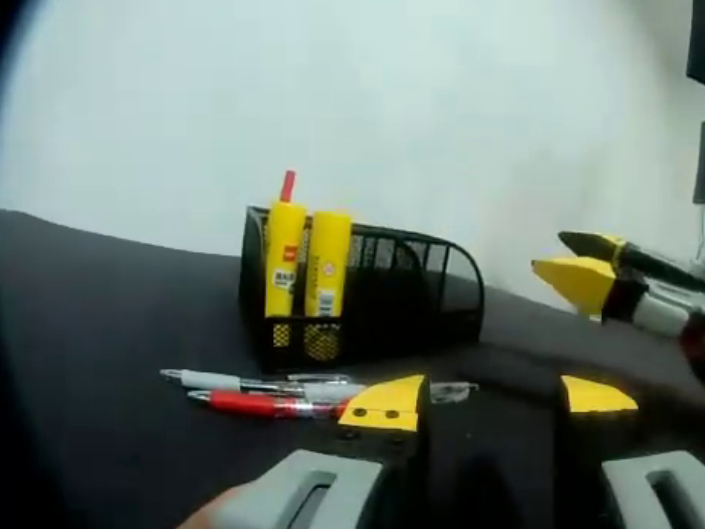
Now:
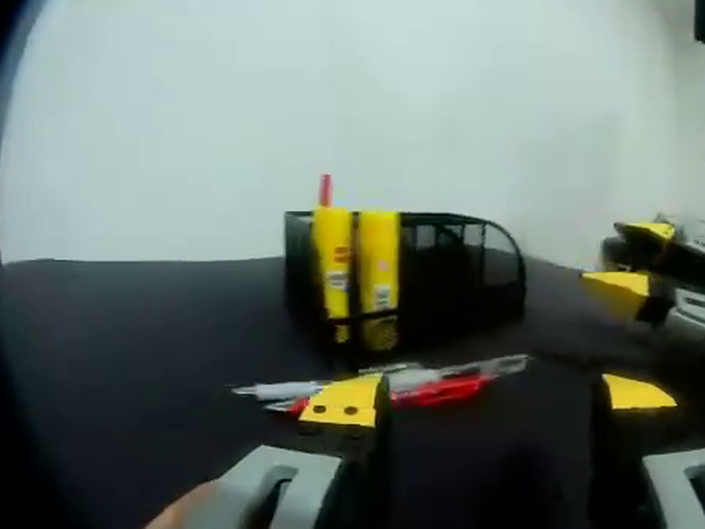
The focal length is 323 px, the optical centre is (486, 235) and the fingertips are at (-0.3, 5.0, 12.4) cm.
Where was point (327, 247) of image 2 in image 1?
[277, 244]
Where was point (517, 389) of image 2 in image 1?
[464, 416]
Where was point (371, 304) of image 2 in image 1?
[314, 309]
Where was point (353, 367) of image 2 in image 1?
[283, 371]
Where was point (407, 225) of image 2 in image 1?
[369, 236]
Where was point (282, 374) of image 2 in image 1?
[215, 367]
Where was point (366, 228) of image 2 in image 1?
[318, 229]
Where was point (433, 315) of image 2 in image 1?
[381, 330]
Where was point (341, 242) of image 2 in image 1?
[291, 241]
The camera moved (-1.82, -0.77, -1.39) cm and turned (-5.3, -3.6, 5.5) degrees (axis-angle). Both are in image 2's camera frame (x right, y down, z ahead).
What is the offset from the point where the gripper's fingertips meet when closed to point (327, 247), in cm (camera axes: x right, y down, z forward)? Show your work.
Match in image 1: (277, 244)
Lens distortion: too large to triangulate
Estimated depth ≈ 21.7 cm
Right of the camera ≈ -11.7 cm
Down from the camera ≈ 0.8 cm
From the fingertips = (right, down, depth) - fingertips = (-11.7, 0.8, 21.7) - (-0.3, 5.0, 12.4) = (-11.4, -4.2, 9.3) cm
Between the fingers? no
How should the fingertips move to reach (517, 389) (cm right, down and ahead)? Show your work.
Match in image 1: (464, 416)
Lens distortion: too large to triangulate
Estimated depth ≈ 20.1 cm
Right of the camera ≈ 2.1 cm
Down from the camera ≈ 10.5 cm
From the fingertips = (right, down, depth) - fingertips = (2.1, 10.5, 20.1) - (-0.3, 5.0, 12.4) = (2.4, 5.5, 7.7) cm
Between the fingers? no
